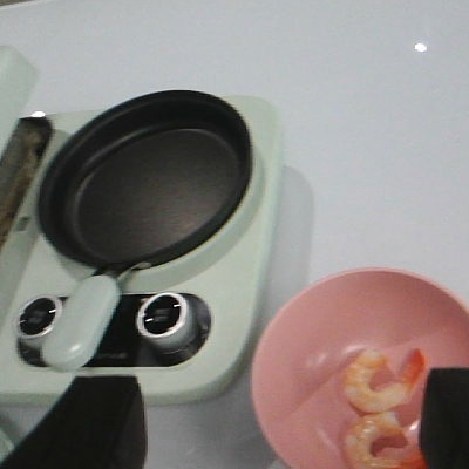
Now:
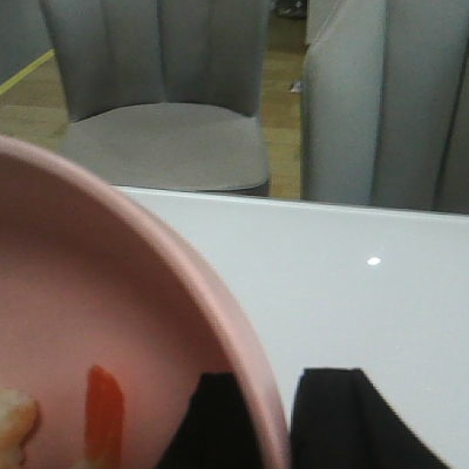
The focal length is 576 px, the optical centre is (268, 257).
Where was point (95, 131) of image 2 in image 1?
out of view
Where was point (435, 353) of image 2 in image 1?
[351, 31]
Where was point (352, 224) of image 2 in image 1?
out of view
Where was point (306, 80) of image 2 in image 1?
out of view
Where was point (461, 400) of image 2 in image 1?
[366, 54]
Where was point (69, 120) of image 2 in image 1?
out of view
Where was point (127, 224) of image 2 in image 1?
moved
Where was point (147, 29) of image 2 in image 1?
out of view
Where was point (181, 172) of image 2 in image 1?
out of view
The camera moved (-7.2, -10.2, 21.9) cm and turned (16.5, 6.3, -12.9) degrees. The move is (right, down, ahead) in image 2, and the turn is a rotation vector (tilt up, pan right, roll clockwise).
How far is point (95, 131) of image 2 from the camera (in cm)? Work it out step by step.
Same point in image 1: out of view, so can't triangulate
Estimated depth ≈ 133.3 cm
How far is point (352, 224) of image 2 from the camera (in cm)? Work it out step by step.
Same point in image 1: out of view, so can't triangulate
Estimated depth ≈ 52.6 cm
